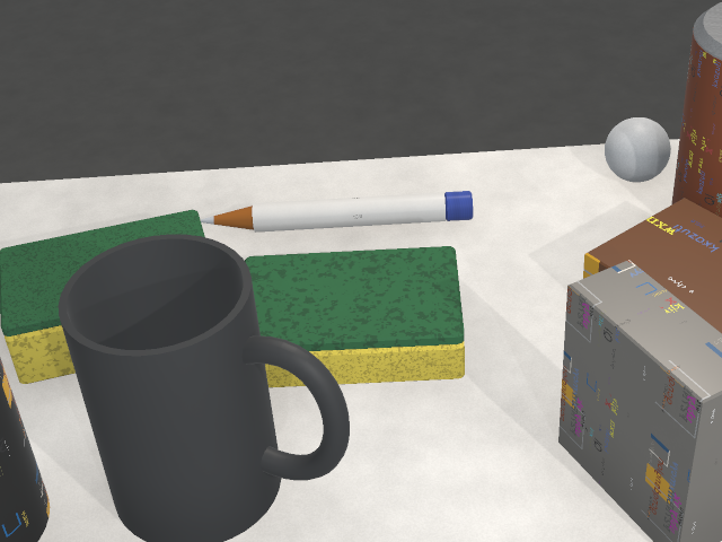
### How far off is the sponge at (364, 313) from whoever took this picture?
~0.514 meters

### I want to know how far the marker at (349, 212) is from the camera.
~0.604 meters

### How far does the camera sit from pixel (473, 258)?
~0.586 meters

